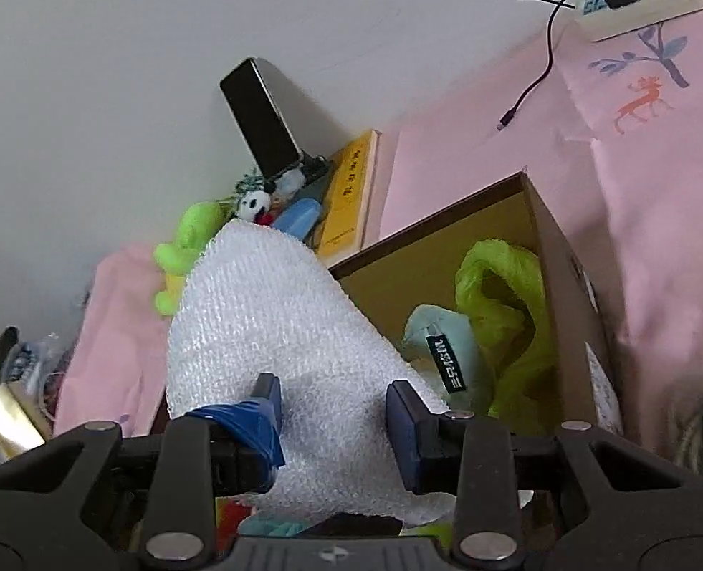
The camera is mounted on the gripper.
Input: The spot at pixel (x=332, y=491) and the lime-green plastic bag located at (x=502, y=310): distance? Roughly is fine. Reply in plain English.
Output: Going straight from the spot at pixel (x=332, y=491) to the lime-green plastic bag located at (x=502, y=310) covers 0.23 meters.
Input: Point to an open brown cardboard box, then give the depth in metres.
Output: (x=552, y=253), 0.25 meters
